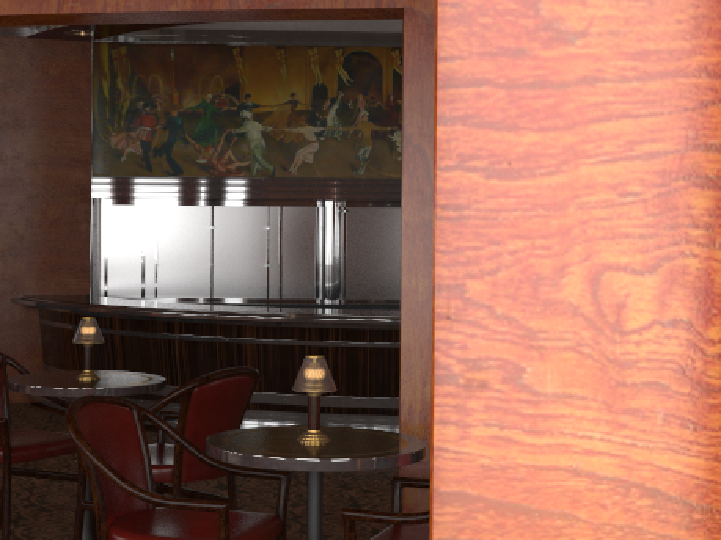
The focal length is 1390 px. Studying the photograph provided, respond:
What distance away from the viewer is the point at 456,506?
2.05 meters

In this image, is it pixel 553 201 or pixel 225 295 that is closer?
pixel 553 201

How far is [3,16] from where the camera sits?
15.1 ft

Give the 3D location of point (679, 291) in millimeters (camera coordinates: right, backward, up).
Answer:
(452, -2038, -30)

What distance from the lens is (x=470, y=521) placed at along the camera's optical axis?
2.05 meters

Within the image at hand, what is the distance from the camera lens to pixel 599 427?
204 centimetres

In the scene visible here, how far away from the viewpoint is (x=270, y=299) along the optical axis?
46.3ft

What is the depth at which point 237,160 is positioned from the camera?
13833 mm

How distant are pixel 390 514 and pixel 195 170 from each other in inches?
404

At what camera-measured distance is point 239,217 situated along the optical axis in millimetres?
14061

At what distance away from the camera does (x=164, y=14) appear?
460 centimetres

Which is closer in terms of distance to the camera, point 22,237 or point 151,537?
point 151,537

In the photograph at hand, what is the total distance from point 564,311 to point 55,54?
471 inches

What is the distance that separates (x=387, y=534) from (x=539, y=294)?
2205mm

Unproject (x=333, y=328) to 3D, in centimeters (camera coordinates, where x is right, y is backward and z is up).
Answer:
(-22, -1119, -47)

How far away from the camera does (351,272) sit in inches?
561

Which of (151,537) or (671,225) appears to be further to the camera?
(151,537)

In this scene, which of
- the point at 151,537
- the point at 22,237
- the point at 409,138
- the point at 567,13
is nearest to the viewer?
the point at 567,13

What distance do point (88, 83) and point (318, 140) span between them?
2.35 meters

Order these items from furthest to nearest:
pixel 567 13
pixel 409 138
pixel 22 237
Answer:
pixel 22 237 → pixel 409 138 → pixel 567 13

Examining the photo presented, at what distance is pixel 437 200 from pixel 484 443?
358 mm

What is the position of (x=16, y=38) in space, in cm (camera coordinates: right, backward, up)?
(-332, -1319, 224)

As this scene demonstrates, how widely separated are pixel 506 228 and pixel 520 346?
0.17m
